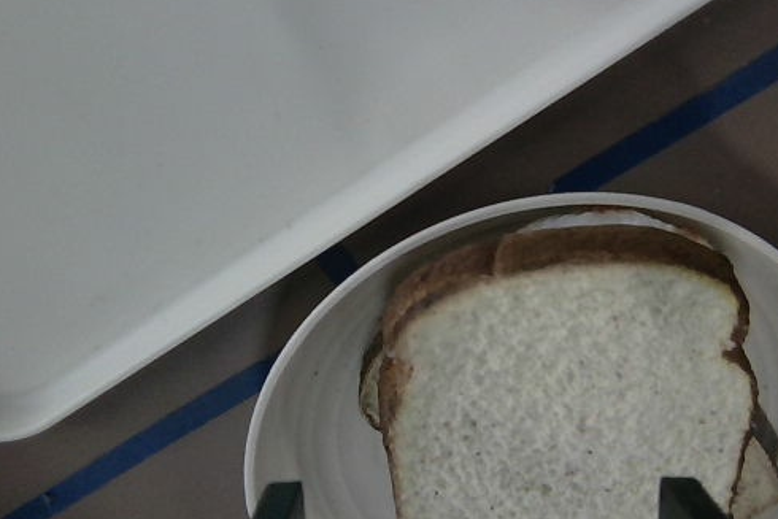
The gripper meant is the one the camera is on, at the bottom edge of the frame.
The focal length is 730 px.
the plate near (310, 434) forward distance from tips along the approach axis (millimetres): 82
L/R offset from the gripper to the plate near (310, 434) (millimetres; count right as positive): -50
